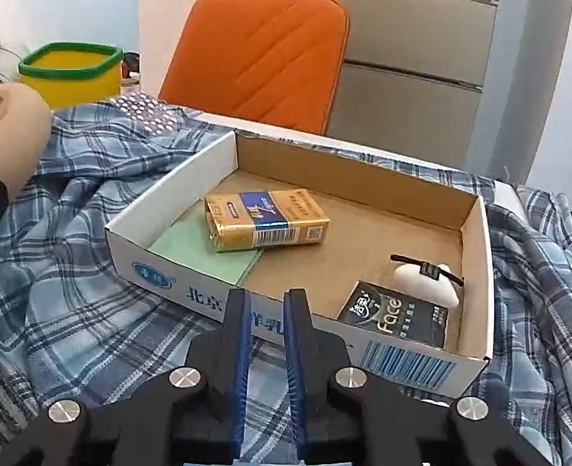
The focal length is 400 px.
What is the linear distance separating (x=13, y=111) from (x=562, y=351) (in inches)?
12.86

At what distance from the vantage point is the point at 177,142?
16.88 inches

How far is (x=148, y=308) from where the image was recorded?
0.241 meters

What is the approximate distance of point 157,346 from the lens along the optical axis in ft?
0.717

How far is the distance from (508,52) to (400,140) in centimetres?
73.5

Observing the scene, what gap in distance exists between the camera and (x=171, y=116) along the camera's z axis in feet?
1.574

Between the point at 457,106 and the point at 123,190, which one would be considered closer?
the point at 123,190

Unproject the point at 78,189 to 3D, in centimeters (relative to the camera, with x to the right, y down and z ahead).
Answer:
(-17.7, -3.4, 30.3)

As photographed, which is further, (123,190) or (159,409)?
(123,190)

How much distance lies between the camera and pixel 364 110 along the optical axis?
1075 mm

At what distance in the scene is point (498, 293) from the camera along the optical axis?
0.273m

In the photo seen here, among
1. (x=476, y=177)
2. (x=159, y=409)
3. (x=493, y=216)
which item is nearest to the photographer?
(x=159, y=409)

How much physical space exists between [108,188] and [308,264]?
19.4 centimetres

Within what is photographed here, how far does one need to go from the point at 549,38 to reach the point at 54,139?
1.354m

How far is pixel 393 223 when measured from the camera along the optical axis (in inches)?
13.47

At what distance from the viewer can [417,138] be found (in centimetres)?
107.0

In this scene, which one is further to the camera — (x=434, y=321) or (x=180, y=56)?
(x=180, y=56)

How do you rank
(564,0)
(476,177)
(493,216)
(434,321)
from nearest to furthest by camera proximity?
(434,321) < (493,216) < (476,177) < (564,0)

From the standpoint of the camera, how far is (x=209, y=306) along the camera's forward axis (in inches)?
9.12

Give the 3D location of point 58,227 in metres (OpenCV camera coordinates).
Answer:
(-0.172, -0.001, 0.265)

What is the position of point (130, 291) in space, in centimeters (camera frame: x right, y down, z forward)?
(-10.5, 4.1, 25.2)

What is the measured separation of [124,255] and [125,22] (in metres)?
3.423

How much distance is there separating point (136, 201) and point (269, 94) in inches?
13.97
